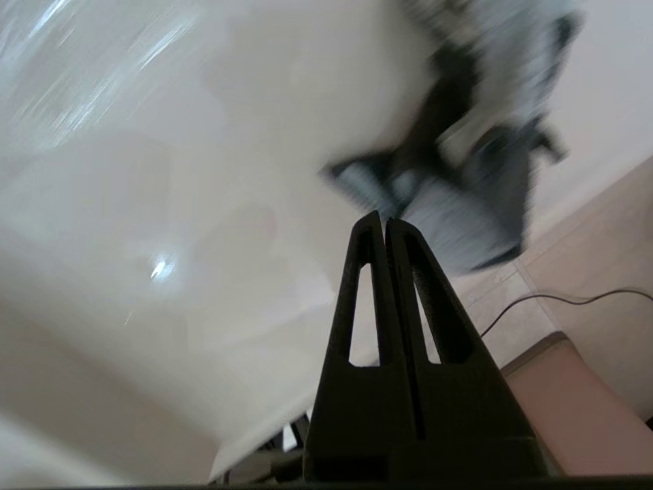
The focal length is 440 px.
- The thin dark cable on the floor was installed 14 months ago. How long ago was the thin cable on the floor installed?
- 14 months ago.
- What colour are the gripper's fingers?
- The gripper's fingers are black.
- is point x=292, y=33 further away than 10 inches from cam
Yes or no?
- no
- Estimate depth: the spot @ x=462, y=169. (Unit: inches)
- about 7.3 inches
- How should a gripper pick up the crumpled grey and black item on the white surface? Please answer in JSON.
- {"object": "crumpled grey and black item", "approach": "move in slowly from above", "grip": "close gently on a raised fold or edge", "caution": "lift slowly and check that the grip holds"}
- How far is point x=358, y=183 from me, looking through this camera (inches)?
- about 8.5 inches
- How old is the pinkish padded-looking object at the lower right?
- Can't tell from the photo.
